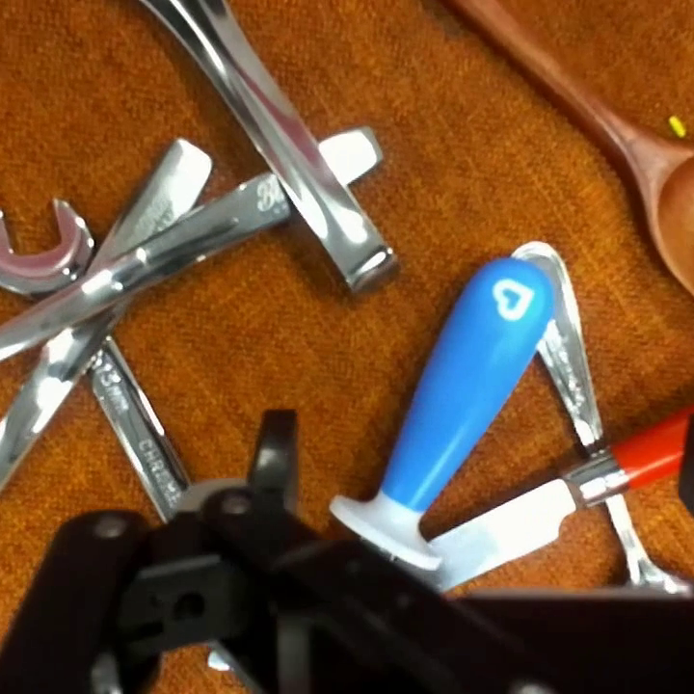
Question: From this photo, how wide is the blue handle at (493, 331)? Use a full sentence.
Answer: Width-wise, the blue handle at (493, 331) comes in at 2.4 centimetres.

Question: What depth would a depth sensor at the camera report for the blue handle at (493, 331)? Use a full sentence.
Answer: Along the camera's viewing axis, the blue handle at (493, 331) is 19.5 centimetres out.

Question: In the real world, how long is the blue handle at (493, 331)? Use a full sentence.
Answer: At its longest, the blue handle at (493, 331) measures roughly 7.7 centimetres.

